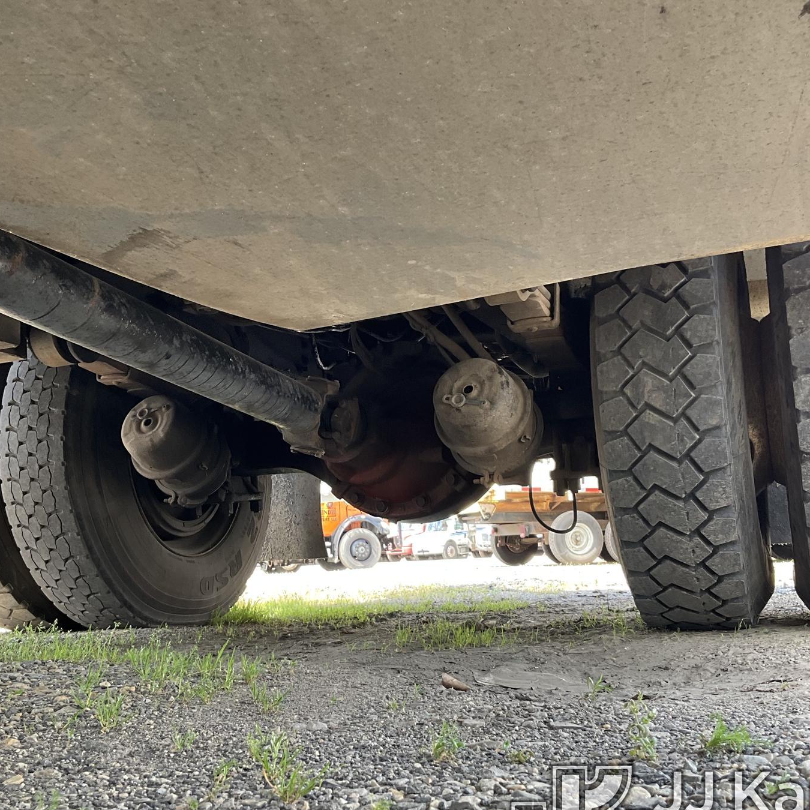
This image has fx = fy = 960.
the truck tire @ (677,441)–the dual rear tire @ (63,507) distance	194 cm
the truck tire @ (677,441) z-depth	264 cm
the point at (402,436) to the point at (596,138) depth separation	187 cm
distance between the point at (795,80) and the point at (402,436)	211 cm
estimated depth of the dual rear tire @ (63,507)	317 cm
